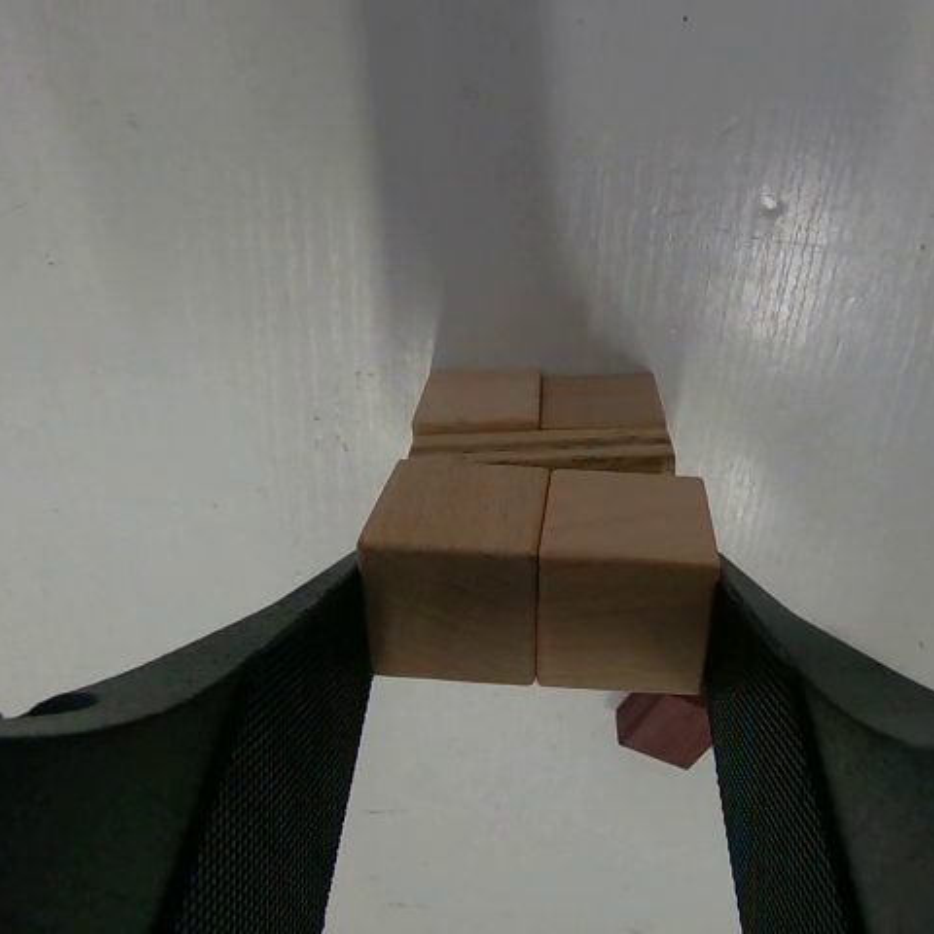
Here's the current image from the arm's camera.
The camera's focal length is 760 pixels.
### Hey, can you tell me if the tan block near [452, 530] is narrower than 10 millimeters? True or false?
False.

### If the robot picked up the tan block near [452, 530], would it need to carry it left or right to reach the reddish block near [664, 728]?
right

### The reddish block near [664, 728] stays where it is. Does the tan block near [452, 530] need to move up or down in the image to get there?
down

